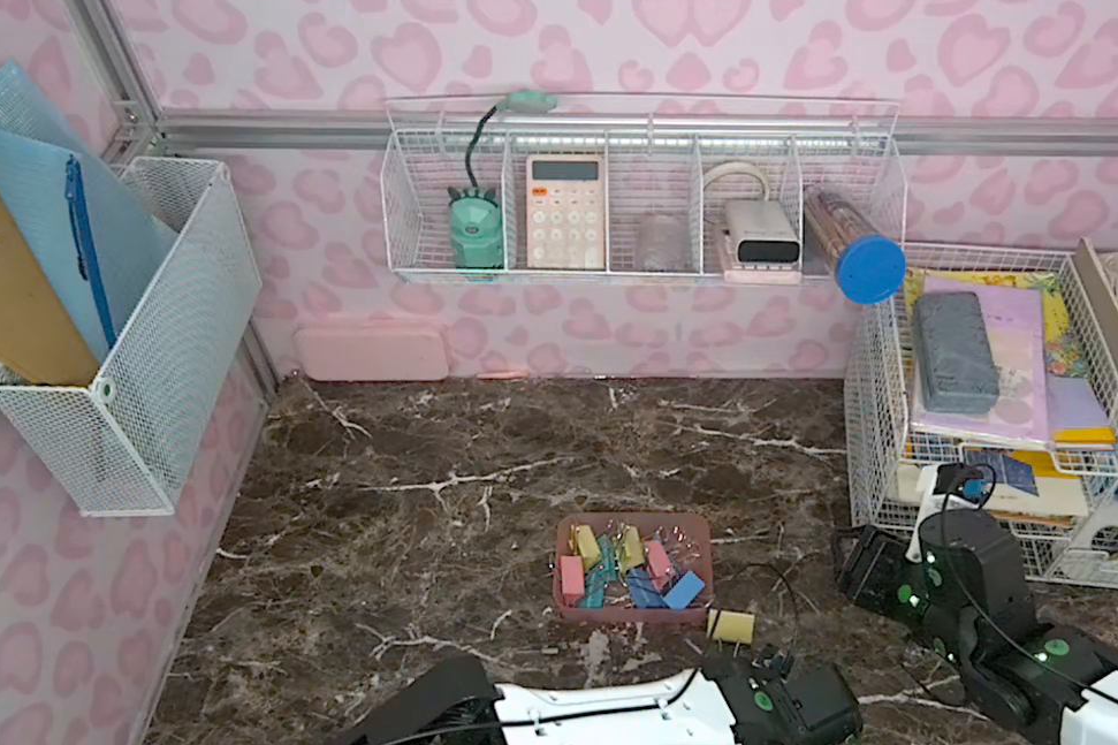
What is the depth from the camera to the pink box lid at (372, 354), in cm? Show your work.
Edges: (294, 354), (449, 354)
Real size ≈ 22.2 cm
Size in pixels = 449 - 294 = 155 px
Focal length ≈ 860 px
Depth = focal length · real size / size in pixels = 860 · 22.2 / 155 = 123.2 cm
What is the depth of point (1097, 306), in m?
0.948
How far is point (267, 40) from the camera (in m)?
0.904
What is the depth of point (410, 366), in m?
1.222
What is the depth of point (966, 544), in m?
0.612
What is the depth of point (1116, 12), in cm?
89.0
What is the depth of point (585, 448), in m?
1.156
